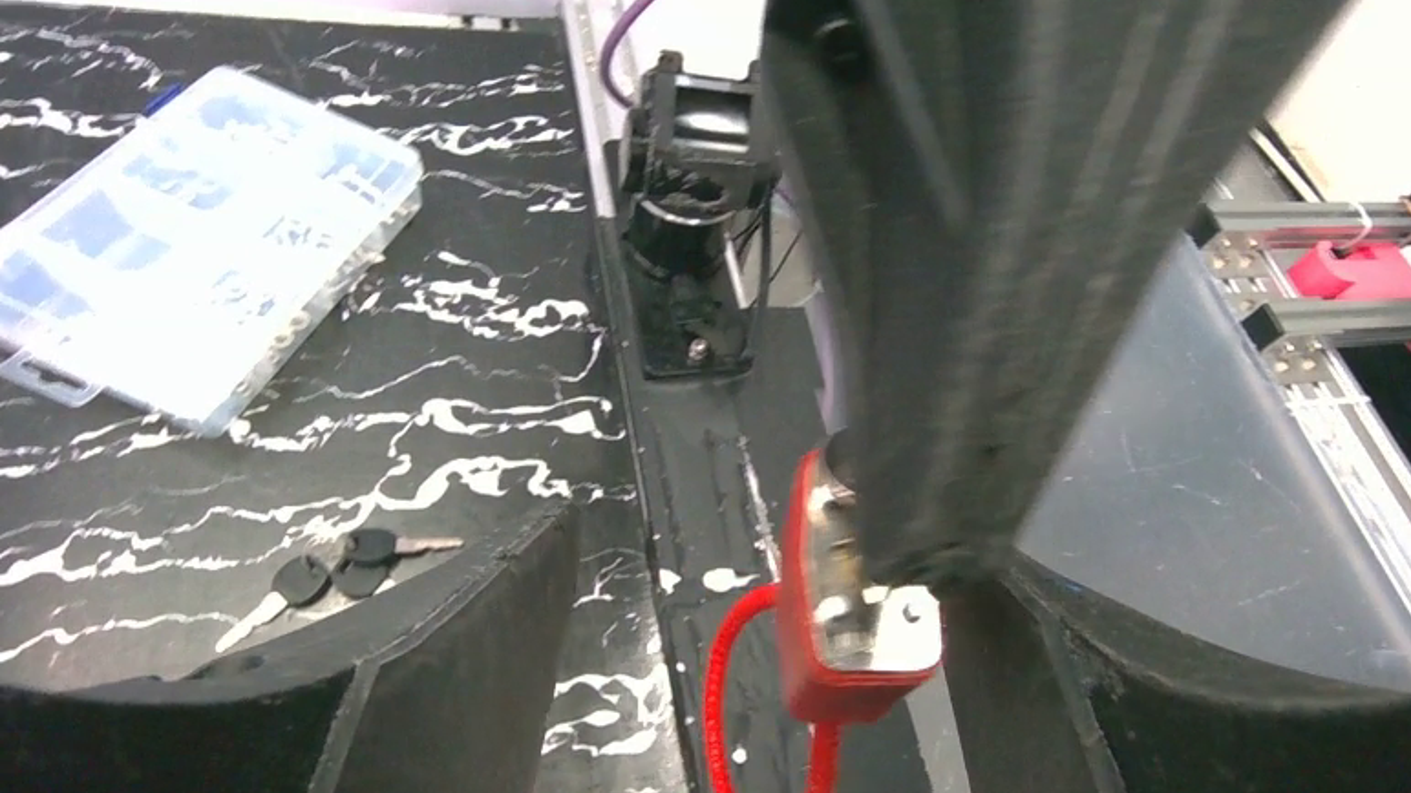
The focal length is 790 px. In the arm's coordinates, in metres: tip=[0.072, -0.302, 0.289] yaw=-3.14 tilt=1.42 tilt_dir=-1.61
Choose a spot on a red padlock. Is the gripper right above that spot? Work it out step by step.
Red padlock: pixel (858, 627)
Going straight down, the gripper lands at: (747, 520)
Offset right in the image ≈ 0.003 m
Offset up in the image ≈ -0.034 m
Image right, in the arm's axes = (cos(yaw), sin(yaw)) = (cos(-3.14), sin(-3.14)) = (-1.000, -0.002)
Image up, in the arm's axes = (-sin(yaw), cos(yaw)) = (0.002, -1.000)
Move = offset right · image right + offset up · image up = 0.003 · (-1.000, -0.002) + (-0.034) · (0.002, -1.000) = (-0.003, 0.034) m
Target = tip + move = (0.072, -0.302) + (-0.003, 0.034) = (0.069, -0.268) m
Distance to move = √((-0.003)² + 0.034²) = 0.034 m
Lined up (within 0.02 m)? 0.034 ≥ 0.02, so no
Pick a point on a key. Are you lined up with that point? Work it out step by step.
Key: pixel (298, 583)
Going straight down, the gripper lands at: (747, 520)
Offset right in the image ≈ -0.155 m
Offset up in the image ≈ 0.066 m, ignoring height (the point only appears below the landing spot because of the viewpoint)
Image right, in the arm's axes = (cos(yaw), sin(yaw)) = (cos(-3.14), sin(-3.14)) = (-1.000, -0.002)
Image up, in the arm's axes = (-sin(yaw), cos(yaw)) = (0.002, -1.000)
Move = offset right · image right + offset up · image up = -0.155 · (-1.000, -0.002) + 0.066 · (0.002, -1.000) = (0.155, -0.066) m
Target = tip + move = (0.072, -0.302) + (0.155, -0.066) = (0.227, -0.368) m
Distance to move = √(0.155² + (-0.066)²) = 0.168 m
Lined up (within 0.02 m)? 0.168 ≥ 0.02, so no
